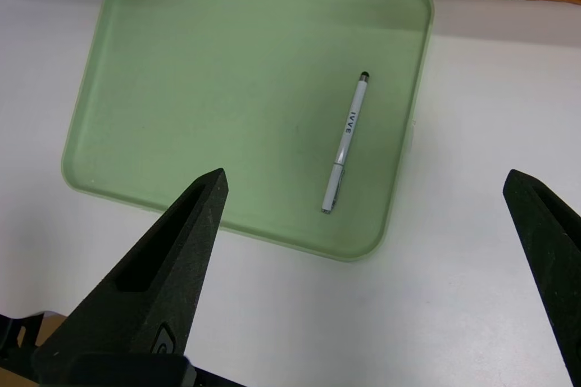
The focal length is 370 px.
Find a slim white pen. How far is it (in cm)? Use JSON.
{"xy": [338, 168], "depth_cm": 34.4}
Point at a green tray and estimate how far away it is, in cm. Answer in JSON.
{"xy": [223, 71], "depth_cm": 39.1}
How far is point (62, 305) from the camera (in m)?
0.41
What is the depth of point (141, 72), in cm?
41.8
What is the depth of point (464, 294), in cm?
31.2
